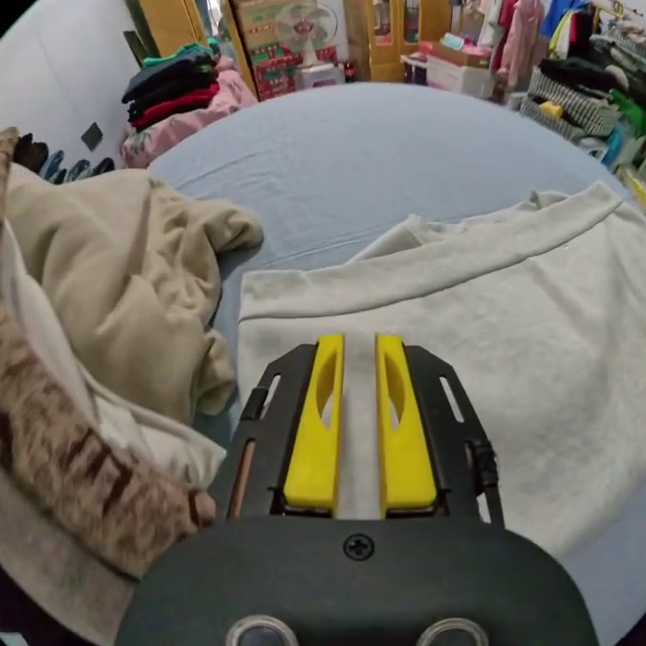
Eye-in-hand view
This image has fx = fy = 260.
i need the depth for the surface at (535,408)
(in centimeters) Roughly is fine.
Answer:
15
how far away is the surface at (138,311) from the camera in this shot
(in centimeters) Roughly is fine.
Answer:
15
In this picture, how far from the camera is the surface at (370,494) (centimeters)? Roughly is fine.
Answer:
15
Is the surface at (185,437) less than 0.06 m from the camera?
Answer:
no
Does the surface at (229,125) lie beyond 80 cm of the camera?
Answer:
no
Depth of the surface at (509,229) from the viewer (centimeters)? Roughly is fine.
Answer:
23
